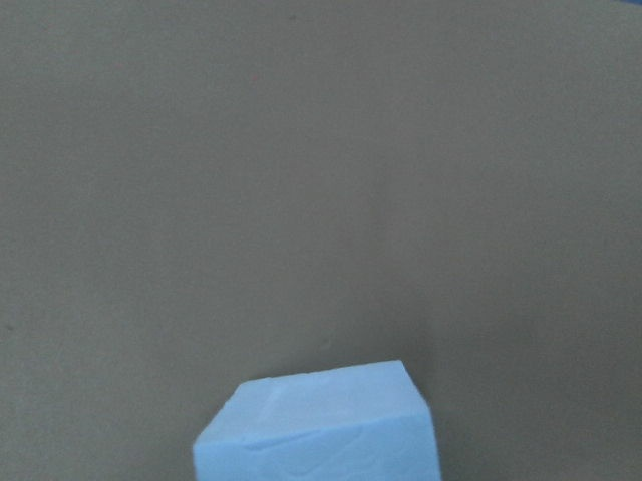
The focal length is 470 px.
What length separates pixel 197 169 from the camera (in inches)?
7.27

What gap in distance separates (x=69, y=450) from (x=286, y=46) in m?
0.182

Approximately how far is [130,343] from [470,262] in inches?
5.38

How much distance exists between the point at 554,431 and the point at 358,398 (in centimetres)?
8.7

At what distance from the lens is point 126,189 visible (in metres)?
0.186

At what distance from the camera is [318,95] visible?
0.183 metres

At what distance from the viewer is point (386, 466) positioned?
11.9cm

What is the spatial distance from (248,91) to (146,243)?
0.237 feet

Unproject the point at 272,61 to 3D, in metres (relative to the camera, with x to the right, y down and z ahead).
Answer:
(-0.019, -0.072, 0.184)

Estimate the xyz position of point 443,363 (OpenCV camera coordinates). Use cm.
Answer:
(4.7, 4.6, 17.8)

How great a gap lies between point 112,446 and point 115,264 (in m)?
0.072

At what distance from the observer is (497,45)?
180mm

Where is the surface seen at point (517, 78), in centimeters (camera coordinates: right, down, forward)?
(7.6, -6.3, 17.9)

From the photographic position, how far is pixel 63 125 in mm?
188

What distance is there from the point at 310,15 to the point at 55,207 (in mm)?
128

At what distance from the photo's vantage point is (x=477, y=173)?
0.179 m

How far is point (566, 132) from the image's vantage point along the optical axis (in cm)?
17.8

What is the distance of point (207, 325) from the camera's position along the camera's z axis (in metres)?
0.183
